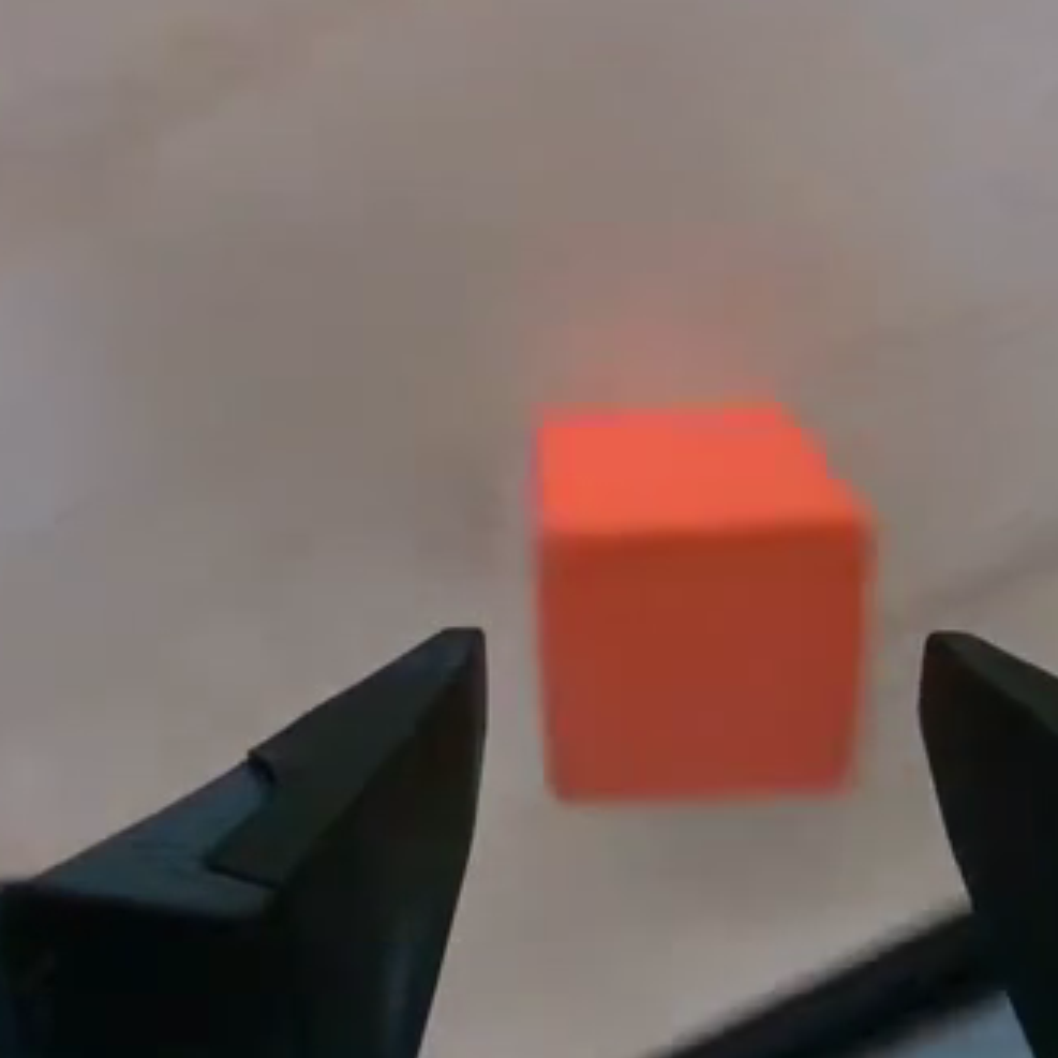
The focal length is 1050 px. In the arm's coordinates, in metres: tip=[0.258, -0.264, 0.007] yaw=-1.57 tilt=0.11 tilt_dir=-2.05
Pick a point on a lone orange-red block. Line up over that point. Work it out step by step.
Lone orange-red block: at (693, 596)
Going straight down, the gripper lands at: (724, 683)
Gap right in the picture ≈ -0.005 m
Gap up in the picture ≈ 0.017 m
Picture right, in the arm's axes = (cos(yaw), sin(yaw)) = (cos(-1.57), sin(-1.57)) = (0.001, -1.000)
Picture up, in the arm's axes = (-sin(yaw), cos(yaw)) = (1.000, 0.001)
Move = gap right × picture right + gap up × picture up = -0.005 × (0.001, -1.000) + 0.017 × (1.000, 0.001) = (0.017, 0.005) m
New position = tip + move = (0.258, -0.264) + (0.017, 0.005) = (0.275, -0.259) m
Distance to move = √(0.017² + 0.005²) = 0.018 m
Already lined up (within 0.02 m)? 0.018 < 0.02, so yes
